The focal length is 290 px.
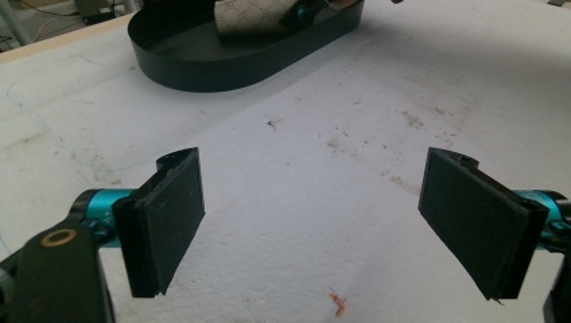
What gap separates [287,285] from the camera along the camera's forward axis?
148 mm

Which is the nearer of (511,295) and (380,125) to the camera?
(511,295)

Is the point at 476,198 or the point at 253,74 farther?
the point at 253,74

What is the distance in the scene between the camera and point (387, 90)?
271mm

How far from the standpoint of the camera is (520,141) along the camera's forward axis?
230 millimetres

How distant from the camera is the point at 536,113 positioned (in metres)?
0.256

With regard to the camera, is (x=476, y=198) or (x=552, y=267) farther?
(x=552, y=267)

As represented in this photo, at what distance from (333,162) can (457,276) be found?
0.099 m

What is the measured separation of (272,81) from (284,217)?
14.7 centimetres

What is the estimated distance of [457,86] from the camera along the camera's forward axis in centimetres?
28.0

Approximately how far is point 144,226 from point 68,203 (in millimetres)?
146

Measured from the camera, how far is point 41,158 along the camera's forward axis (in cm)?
19.9

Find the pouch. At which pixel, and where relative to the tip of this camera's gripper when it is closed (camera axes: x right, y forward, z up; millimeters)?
[249,20], offset (-48, 201, 160)

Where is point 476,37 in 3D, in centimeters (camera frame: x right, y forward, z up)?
(23.6, 35.9, 15.5)

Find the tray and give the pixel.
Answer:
(222,57)

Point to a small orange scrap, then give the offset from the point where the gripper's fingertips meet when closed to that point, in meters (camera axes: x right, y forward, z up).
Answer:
(340, 304), offset (0.017, 0.029, -0.063)

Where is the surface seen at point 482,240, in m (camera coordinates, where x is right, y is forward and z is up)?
(0.052, 0.076, -0.021)

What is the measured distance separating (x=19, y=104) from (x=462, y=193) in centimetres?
31.5

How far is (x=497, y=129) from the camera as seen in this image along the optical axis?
23.9cm

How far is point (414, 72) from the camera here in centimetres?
29.7
